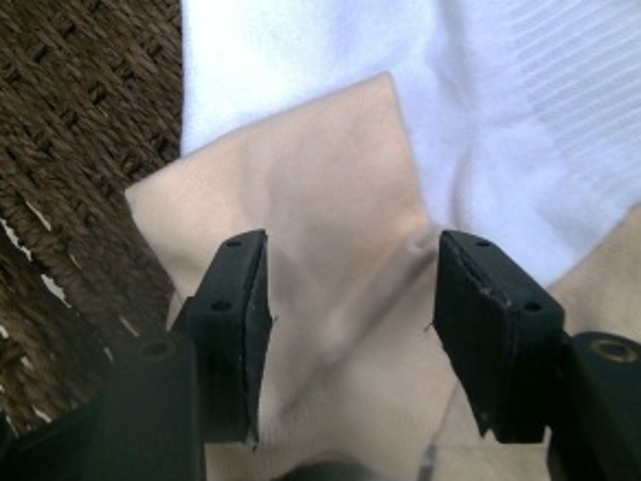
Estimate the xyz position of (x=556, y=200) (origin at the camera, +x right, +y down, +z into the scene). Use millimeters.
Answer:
(60, -10, 122)

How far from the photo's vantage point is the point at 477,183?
129mm

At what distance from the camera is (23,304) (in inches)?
5.18

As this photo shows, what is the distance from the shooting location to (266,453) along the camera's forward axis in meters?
0.121

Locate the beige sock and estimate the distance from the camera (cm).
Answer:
(319, 207), 11.5 cm

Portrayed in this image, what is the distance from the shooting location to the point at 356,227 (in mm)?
113

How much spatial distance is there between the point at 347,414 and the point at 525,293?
7.4cm

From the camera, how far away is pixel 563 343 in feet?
0.228

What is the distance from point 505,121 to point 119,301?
132 mm

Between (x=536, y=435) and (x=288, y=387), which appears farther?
(x=288, y=387)

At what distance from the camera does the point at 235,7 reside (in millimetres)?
138

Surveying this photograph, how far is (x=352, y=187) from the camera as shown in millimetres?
113

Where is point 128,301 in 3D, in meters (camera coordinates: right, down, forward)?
(-0.065, 0.021, 0.159)

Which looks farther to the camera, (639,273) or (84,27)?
(84,27)

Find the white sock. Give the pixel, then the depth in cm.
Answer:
(525,97), 12.4 cm

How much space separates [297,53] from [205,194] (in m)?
0.049

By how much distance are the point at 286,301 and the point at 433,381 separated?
5.0cm

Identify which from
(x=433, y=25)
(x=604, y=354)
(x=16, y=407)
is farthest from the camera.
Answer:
(x=433, y=25)

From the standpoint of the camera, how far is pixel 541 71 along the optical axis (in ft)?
0.400
